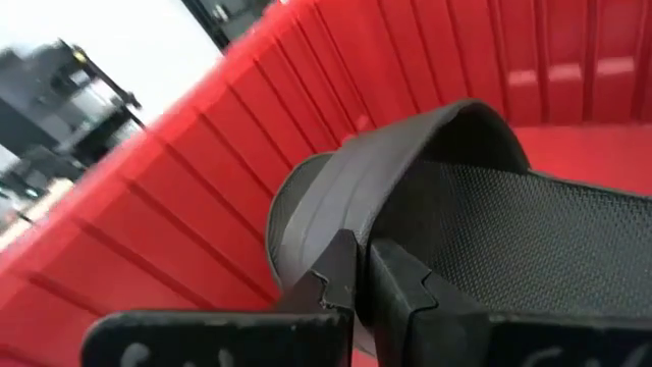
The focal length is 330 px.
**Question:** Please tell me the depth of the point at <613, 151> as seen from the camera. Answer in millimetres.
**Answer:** 273

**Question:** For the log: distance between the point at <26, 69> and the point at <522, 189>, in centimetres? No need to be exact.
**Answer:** 296

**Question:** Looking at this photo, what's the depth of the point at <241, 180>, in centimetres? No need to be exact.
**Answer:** 26

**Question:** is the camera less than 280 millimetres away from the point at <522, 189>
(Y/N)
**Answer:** Y

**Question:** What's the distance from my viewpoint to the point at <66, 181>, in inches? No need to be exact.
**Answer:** 87

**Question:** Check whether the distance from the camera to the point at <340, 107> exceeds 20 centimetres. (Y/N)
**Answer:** Y

